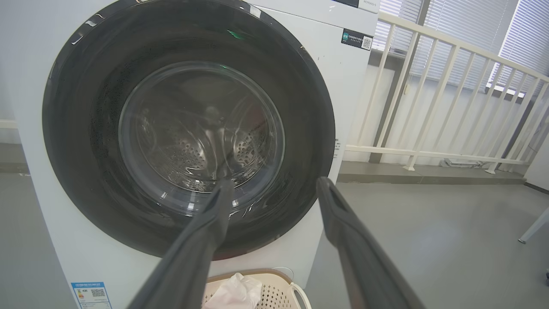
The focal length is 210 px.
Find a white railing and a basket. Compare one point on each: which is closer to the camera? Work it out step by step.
White railing: at (483, 149), depth: about 181.5 cm
Basket: at (279, 289), depth: about 55.4 cm
Compare the depths: 55.4 < 181.5
Closer to the camera: basket
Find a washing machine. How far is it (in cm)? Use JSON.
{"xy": [174, 95], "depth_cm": 38.2}
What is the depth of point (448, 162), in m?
1.835
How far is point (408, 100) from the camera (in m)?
1.515
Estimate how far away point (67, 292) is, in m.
0.511
